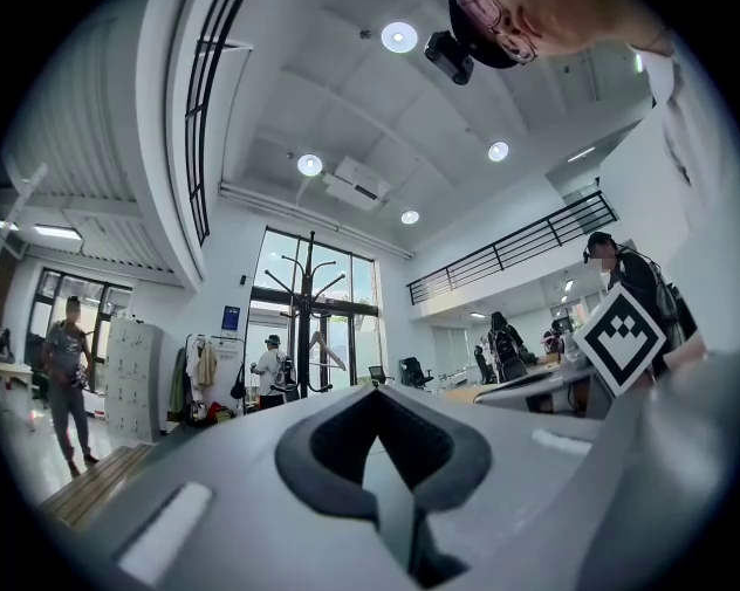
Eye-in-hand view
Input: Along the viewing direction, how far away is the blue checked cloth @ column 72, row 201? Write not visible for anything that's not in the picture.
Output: not visible
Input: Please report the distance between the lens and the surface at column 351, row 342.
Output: Around 4.6 meters
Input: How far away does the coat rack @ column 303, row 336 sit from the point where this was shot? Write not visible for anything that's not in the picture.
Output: Around 0.8 meters
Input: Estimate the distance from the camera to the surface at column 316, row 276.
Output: Around 4.5 meters
